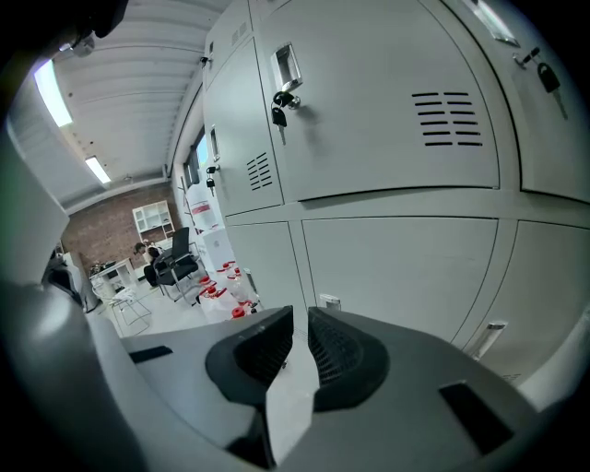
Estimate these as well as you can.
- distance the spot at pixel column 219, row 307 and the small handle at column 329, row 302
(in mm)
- I'd say 888 mm.
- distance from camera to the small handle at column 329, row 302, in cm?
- Estimated at 27.9 cm.
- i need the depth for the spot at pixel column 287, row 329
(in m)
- Its depth is about 0.092 m.
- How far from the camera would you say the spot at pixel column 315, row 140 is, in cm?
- Roughly 18.1 cm from the viewpoint.
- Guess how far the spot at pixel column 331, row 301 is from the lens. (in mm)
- About 274 mm from the camera.
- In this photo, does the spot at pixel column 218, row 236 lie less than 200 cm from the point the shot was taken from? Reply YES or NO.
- YES.
